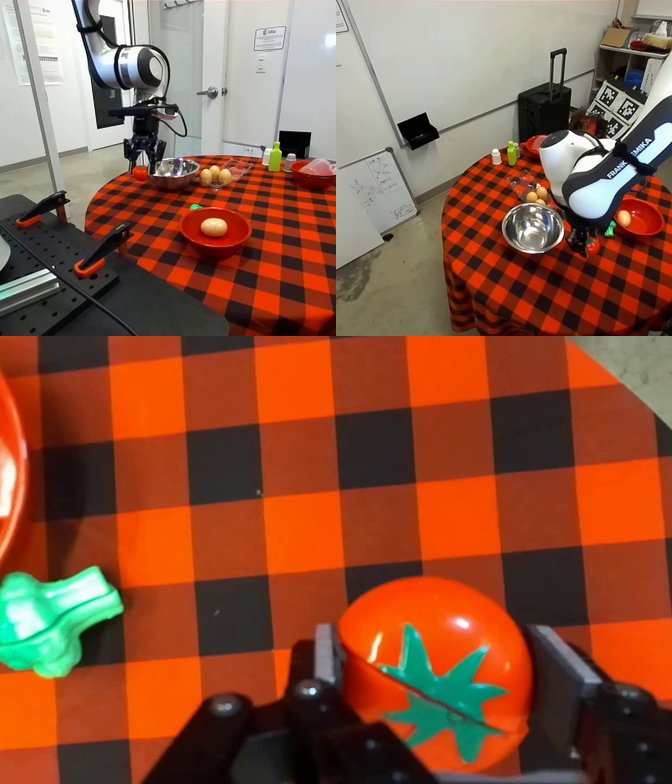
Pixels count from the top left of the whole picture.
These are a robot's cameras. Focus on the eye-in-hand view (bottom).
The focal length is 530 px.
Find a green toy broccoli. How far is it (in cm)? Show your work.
Location: (48, 621)
Edges: (3, 664), (86, 569)
Apparent size = sqrt((86 - 3)^2 + (664 - 569)^2) = 126 px
Physical size ≈ 5.9 cm
Depth = focal length * physical size / apparent size = 530 * 5.9 / 126 = 24.8 cm
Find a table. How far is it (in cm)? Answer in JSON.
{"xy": [301, 532], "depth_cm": 27.9}
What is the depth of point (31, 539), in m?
0.292
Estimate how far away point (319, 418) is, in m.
0.280
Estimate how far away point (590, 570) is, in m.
0.265
